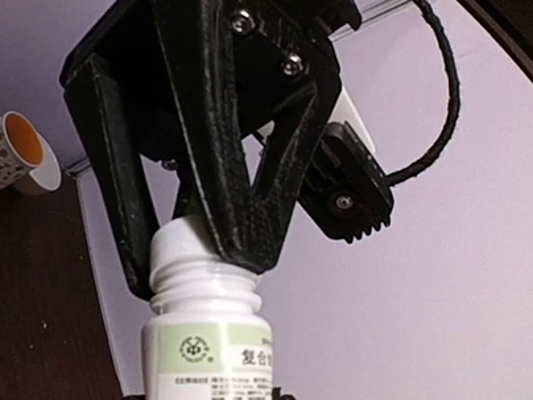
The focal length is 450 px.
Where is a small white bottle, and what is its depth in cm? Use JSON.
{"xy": [205, 342], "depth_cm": 8.3}
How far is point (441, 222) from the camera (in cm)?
67.5
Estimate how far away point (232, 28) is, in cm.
11.6
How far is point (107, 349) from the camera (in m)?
0.751
